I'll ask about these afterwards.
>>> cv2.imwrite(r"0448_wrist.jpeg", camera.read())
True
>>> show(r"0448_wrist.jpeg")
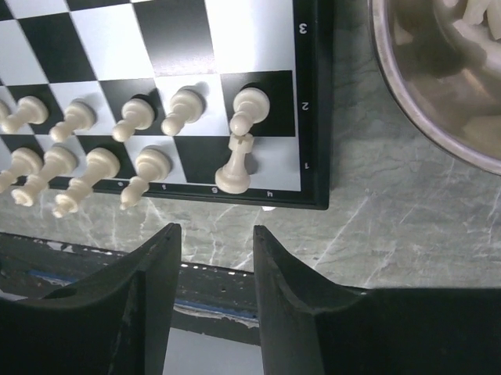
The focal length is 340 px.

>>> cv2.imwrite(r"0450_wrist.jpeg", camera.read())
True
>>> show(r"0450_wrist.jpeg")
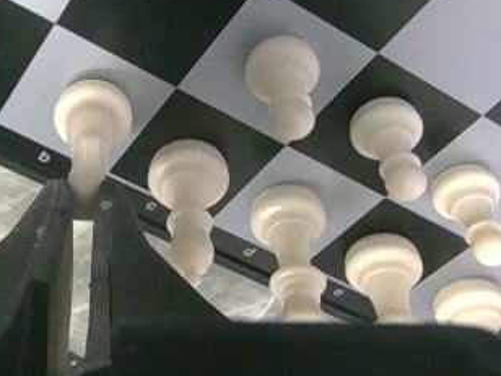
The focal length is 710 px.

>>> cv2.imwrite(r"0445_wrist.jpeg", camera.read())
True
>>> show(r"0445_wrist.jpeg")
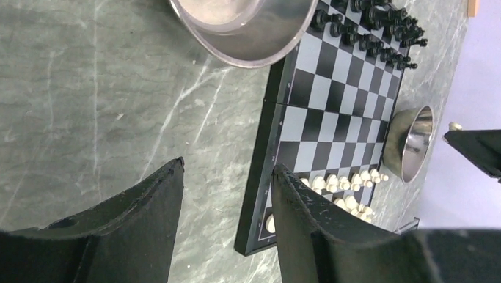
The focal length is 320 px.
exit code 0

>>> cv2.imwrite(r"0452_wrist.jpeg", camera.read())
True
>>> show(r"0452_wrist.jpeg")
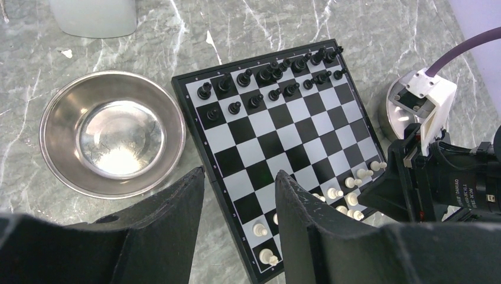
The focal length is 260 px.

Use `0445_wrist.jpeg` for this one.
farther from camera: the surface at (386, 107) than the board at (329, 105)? Yes
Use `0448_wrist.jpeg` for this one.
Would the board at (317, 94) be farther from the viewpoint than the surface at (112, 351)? Yes
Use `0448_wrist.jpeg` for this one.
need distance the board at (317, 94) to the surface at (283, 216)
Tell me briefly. ~9.6 cm
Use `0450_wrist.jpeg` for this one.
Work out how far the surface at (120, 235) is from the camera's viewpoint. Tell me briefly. 10.6 cm, roughly.
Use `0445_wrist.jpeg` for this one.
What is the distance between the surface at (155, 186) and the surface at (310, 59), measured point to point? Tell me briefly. My estimate is 21.9 cm.
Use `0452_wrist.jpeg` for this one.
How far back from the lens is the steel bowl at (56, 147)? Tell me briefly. I'd say 25.7 cm.
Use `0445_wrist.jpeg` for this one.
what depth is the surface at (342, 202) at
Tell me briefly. 39.7 cm, roughly.
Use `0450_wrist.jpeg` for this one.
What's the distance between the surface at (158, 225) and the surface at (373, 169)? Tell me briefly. roughly 5.7 cm
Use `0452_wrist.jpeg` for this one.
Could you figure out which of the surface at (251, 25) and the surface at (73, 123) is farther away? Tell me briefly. The surface at (251, 25), by depth.
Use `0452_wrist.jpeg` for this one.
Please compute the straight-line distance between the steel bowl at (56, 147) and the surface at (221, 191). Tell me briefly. approx 18.1 cm
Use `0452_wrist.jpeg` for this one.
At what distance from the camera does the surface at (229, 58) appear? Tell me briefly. Somewhere near 37.2 cm.
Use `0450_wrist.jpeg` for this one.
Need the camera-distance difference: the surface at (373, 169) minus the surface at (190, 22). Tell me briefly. The surface at (373, 169) is 3.4 cm farther back.
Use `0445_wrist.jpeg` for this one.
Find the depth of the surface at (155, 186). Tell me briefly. The surface at (155, 186) sits about 10.5 cm away.
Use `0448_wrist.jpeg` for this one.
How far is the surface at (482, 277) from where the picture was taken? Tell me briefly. Roughly 21.2 cm from the viewpoint.
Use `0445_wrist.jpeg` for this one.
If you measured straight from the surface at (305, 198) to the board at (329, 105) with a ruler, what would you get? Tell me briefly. It comes to 24.6 cm.
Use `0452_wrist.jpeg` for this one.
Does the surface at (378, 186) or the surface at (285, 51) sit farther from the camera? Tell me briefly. The surface at (285, 51), it's more distant.
